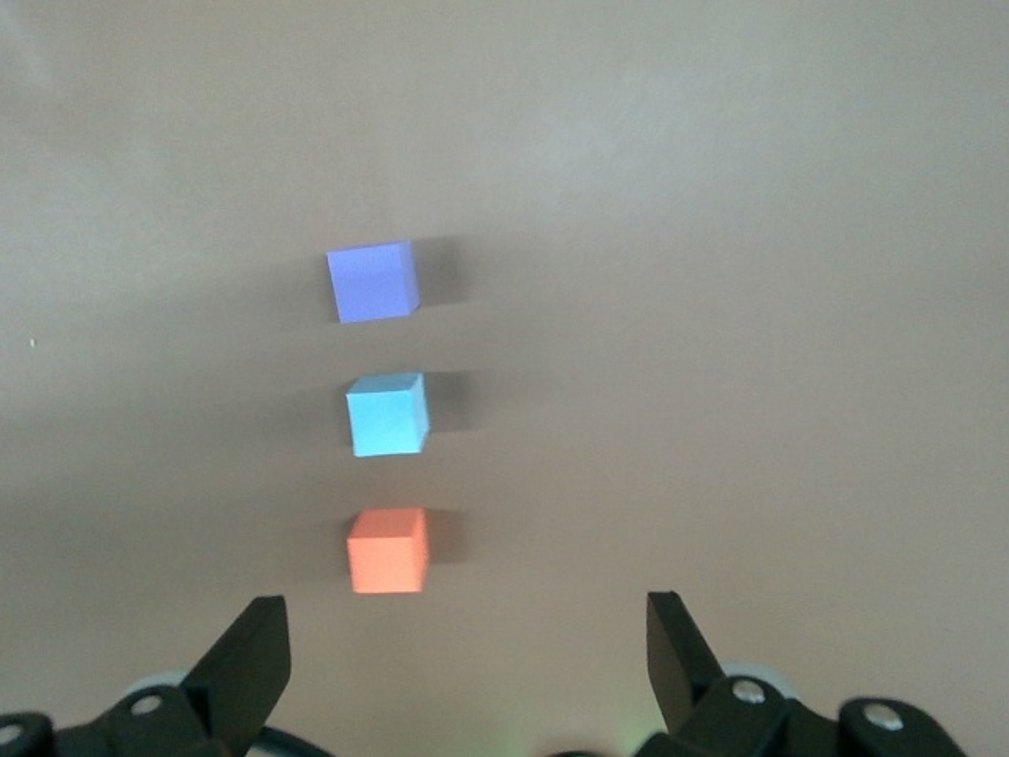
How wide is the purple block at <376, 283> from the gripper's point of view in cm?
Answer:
7 centimeters
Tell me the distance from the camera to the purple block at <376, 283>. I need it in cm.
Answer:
51 centimeters
